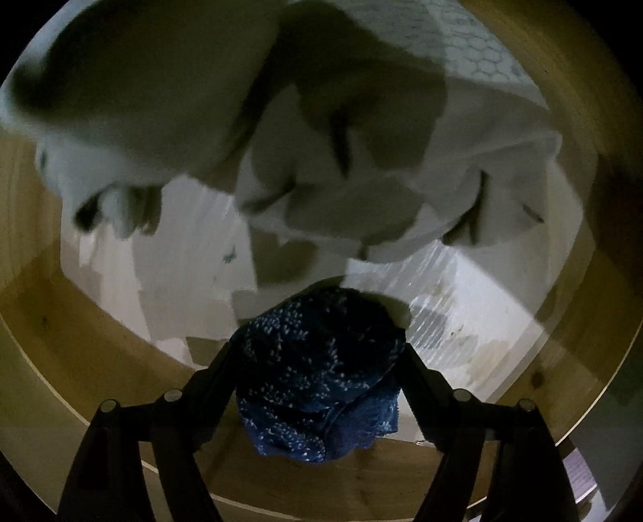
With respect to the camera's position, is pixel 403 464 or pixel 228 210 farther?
pixel 403 464

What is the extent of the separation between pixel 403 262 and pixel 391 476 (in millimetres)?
144

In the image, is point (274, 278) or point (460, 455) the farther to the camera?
point (274, 278)

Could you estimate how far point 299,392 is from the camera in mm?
84

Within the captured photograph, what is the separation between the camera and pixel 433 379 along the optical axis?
0.08 m

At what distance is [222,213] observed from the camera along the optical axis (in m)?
0.08

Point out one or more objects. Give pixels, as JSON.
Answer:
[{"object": "wooden drawer", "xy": [101, 361]}]

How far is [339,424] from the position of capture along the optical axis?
0.297 feet

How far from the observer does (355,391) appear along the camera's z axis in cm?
8.3

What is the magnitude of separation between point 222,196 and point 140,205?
0.112 ft

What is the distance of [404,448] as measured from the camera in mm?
145

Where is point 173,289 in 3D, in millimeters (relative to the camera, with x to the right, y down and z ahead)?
(-60, 5, 90)

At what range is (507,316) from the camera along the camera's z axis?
9.2 cm

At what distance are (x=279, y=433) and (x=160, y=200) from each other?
102mm

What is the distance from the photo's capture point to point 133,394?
0.10m

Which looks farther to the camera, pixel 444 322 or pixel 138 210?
pixel 444 322

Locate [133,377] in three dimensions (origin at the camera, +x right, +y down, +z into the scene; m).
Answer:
(-0.104, 0.057, 0.103)

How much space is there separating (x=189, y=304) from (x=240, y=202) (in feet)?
0.16
